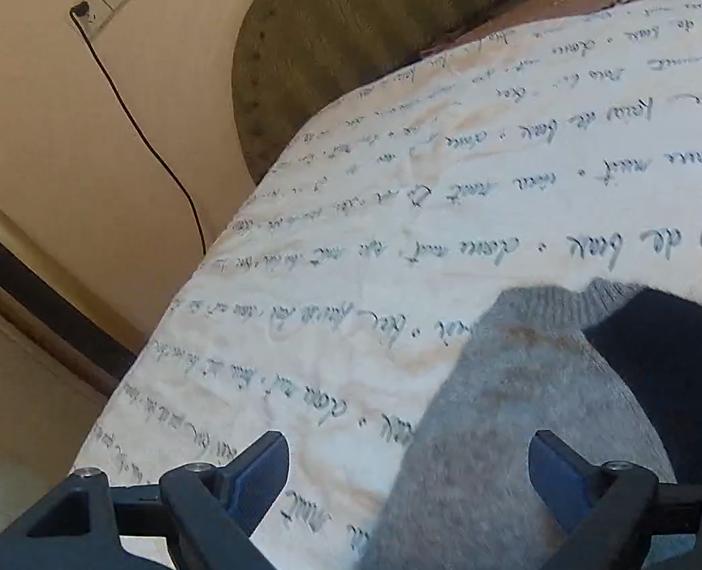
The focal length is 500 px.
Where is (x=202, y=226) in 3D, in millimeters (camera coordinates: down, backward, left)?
(-123, -1021, 311)

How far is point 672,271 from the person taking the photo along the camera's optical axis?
211 mm

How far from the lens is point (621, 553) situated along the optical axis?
5.7cm

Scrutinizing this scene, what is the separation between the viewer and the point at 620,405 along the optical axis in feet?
0.552

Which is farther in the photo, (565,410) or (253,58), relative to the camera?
(253,58)

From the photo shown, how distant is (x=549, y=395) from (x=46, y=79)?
103.9 cm

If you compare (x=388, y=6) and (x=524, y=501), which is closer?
(x=524, y=501)

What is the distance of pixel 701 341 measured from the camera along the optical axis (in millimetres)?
162

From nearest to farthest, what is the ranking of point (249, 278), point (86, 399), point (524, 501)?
point (524, 501)
point (249, 278)
point (86, 399)

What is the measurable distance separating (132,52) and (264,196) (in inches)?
18.82

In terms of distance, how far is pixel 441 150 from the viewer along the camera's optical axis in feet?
1.472

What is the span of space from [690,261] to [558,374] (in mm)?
96

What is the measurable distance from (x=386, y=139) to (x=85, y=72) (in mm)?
678

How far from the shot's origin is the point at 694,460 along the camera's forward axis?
132mm

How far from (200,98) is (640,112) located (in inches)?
32.22

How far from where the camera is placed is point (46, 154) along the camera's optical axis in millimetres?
851

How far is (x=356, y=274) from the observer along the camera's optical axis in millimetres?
404

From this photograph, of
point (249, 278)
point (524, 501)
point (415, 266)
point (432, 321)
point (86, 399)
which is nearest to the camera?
point (524, 501)

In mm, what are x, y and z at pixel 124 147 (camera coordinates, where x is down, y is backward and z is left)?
(-275, -903, 452)

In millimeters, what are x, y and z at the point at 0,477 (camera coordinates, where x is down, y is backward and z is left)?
(403, -869, 806)

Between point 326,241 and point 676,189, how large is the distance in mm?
318

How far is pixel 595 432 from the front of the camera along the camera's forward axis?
6.47 inches
